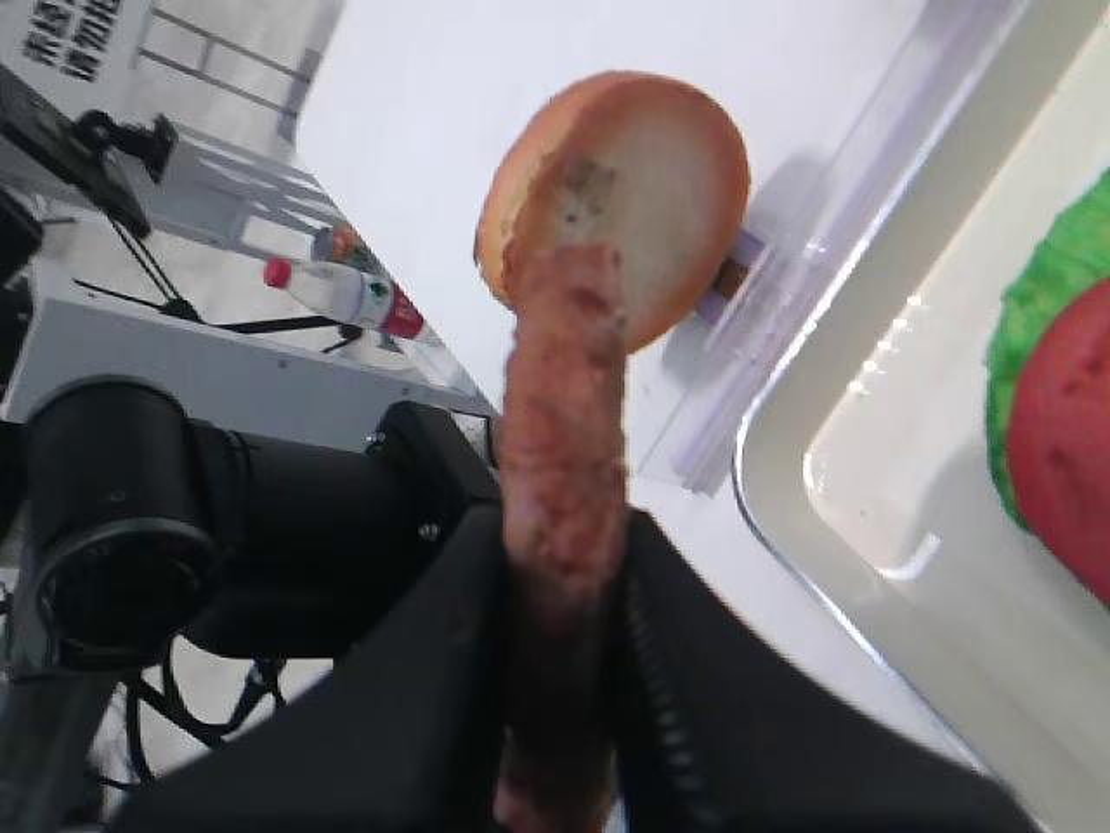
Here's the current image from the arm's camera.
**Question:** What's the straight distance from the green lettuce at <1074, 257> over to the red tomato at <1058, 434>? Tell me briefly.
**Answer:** Just about 5 cm.

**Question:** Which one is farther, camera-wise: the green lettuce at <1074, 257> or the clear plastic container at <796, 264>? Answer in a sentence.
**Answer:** My answer is the clear plastic container.

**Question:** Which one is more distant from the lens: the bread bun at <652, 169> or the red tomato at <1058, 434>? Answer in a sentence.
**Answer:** The bread bun is deeper.

